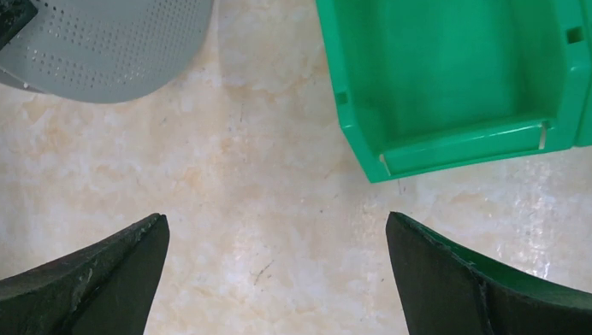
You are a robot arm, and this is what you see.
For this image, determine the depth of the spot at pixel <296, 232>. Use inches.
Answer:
Estimated at 12.4 in.
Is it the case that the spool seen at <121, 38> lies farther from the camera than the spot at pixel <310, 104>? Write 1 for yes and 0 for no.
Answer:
0
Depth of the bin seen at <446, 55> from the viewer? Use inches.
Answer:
About 10.3 in.
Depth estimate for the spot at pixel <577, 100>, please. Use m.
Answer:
That's 0.185 m.
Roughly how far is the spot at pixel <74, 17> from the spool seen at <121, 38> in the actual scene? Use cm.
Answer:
approx 3.1 cm
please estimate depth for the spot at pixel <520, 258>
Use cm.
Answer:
Its depth is about 25.7 cm.
